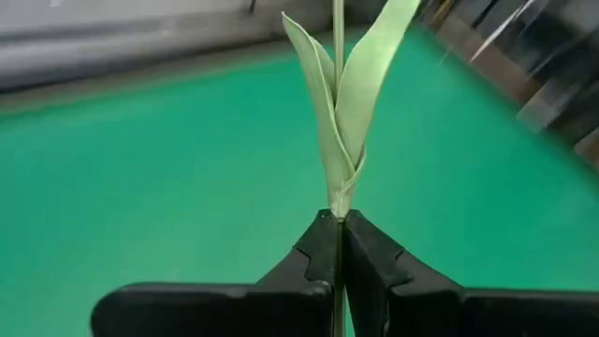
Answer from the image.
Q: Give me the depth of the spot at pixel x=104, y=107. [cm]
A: It's roughly 24.5cm from the lens.
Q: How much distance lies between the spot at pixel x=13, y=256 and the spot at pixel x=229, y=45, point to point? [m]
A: Just about 0.272m.
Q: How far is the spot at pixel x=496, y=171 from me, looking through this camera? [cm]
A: Maybe 41.5cm.
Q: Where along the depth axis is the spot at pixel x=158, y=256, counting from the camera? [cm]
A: Its depth is about 19.6cm.
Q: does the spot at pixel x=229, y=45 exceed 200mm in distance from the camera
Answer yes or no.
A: yes
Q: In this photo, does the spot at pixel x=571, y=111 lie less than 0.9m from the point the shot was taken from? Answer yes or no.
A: yes
